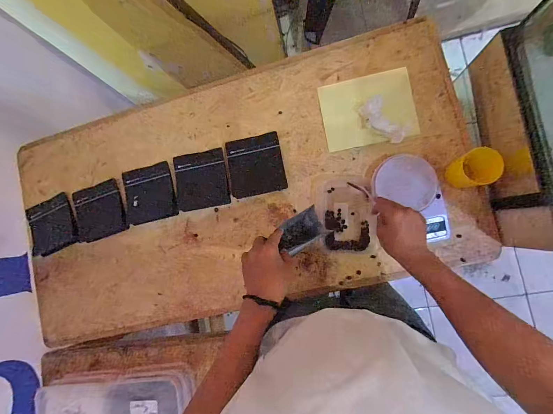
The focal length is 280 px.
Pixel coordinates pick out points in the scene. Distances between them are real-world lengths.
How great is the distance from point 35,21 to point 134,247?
843mm

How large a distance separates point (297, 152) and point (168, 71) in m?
0.928

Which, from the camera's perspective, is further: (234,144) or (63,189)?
(63,189)

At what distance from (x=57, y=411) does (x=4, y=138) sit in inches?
39.91

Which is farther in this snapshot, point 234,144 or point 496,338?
point 234,144

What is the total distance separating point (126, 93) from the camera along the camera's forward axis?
1.286 meters

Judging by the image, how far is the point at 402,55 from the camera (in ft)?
2.170

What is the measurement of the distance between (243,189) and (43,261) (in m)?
0.597

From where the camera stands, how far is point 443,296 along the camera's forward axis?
419 millimetres

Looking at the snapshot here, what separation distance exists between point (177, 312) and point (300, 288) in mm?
318

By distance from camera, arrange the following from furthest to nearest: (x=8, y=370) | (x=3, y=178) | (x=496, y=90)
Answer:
(x=3, y=178), (x=8, y=370), (x=496, y=90)

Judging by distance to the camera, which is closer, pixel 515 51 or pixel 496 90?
pixel 515 51

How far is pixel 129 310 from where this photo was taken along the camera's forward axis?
729 millimetres

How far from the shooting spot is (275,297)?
425 millimetres

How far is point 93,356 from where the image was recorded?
734 millimetres

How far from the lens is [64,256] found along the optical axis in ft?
2.508

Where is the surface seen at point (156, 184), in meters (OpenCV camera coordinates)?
(-0.312, -0.060, 0.731)

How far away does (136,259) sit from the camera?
0.738 metres

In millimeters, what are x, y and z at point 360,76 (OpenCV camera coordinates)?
(203, -319, 681)

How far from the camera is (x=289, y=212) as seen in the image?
66.8 cm

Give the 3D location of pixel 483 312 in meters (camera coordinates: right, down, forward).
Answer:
(0.279, 0.143, 0.378)

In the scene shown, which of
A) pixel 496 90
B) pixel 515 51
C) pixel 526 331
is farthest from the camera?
pixel 496 90

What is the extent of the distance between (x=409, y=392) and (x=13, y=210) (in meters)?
1.612
